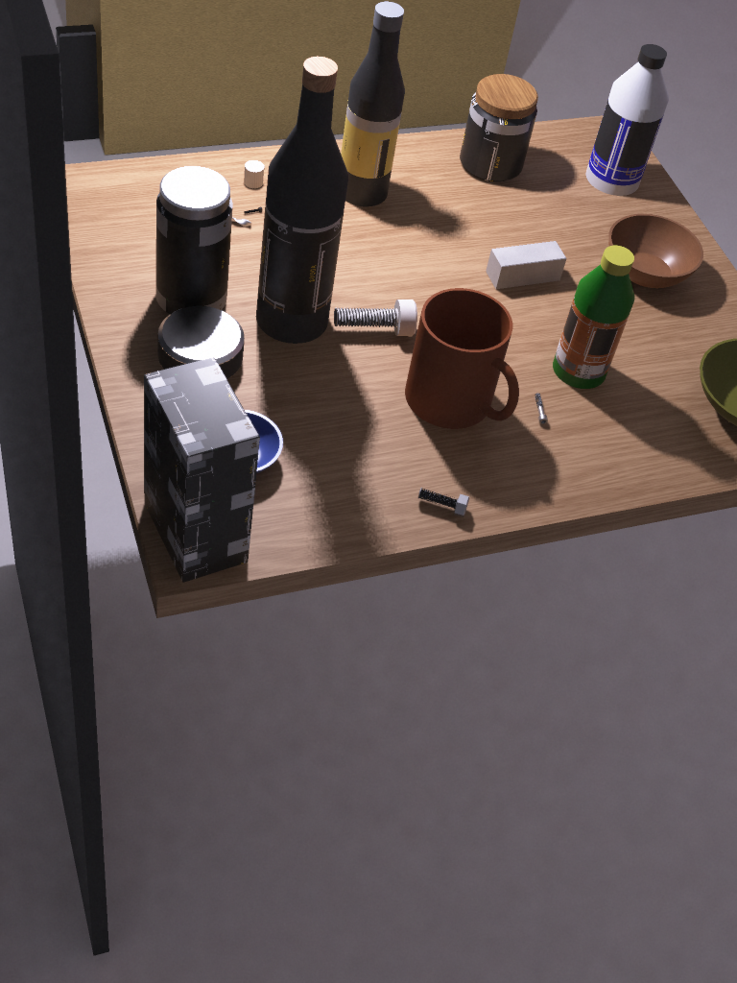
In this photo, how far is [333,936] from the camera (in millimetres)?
1751

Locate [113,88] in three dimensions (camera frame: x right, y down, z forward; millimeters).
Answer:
(-497, -785, 2611)

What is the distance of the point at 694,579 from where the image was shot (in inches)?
87.11

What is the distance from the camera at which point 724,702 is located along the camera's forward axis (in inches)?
81.27

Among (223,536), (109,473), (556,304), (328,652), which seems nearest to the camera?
(223,536)

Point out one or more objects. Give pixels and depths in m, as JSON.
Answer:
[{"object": "bolt", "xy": [447, 501], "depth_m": 1.253}, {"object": "bottle", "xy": [303, 217], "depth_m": 1.255}]

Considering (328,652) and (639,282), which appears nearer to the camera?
(639,282)

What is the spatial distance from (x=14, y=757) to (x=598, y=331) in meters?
1.03

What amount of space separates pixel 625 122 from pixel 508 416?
456mm

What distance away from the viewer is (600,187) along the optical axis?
161.1 centimetres

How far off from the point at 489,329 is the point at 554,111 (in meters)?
1.87

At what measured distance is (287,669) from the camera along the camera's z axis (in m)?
2.00

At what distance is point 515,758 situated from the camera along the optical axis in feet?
6.41

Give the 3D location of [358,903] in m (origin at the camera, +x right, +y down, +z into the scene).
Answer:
(-0.013, 0.549, 1.784)

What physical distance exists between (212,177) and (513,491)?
42.3cm

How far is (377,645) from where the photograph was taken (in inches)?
80.70

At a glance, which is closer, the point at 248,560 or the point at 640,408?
the point at 248,560

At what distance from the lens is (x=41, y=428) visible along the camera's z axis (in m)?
1.03
